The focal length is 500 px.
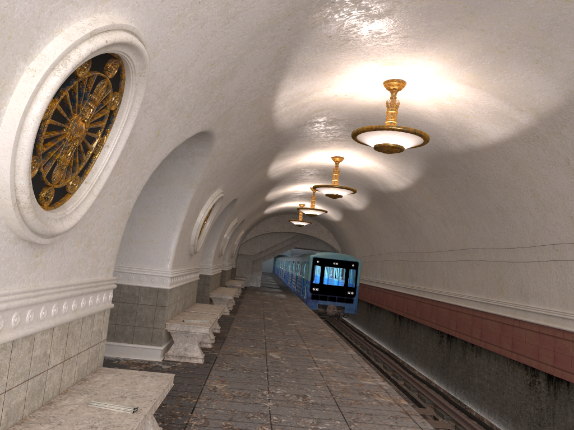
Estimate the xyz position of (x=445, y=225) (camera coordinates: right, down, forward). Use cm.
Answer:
(348, 23, 1088)

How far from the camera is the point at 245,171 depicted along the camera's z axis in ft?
30.6

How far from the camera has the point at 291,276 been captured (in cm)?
3070

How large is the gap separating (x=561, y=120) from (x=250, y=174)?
234 inches

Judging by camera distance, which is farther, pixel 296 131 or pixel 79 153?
pixel 296 131

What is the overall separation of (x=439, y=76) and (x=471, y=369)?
6460 millimetres

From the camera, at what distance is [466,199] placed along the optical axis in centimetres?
927

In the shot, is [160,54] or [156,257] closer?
[160,54]

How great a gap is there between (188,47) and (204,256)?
981cm

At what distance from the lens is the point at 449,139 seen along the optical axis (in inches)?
314

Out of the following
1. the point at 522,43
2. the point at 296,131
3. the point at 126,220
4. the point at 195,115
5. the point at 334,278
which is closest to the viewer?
the point at 126,220

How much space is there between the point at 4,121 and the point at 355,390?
5.36m

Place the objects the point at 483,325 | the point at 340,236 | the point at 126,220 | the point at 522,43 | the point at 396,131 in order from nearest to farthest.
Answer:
the point at 126,220 < the point at 522,43 < the point at 396,131 < the point at 483,325 < the point at 340,236

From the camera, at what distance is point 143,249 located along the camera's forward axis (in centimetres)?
685

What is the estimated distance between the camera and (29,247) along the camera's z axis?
2.55 meters

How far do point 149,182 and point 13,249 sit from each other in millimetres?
4297

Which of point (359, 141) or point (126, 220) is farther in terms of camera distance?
point (359, 141)

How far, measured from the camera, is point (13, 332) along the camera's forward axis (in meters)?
2.49

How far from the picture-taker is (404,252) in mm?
14592

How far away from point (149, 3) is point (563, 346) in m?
7.05

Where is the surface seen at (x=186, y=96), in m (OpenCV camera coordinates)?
(-0.82, -0.96, 4.04)

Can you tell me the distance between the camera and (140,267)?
682cm

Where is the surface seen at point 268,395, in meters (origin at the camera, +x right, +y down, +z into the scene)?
(-0.20, 2.03, 5.59)
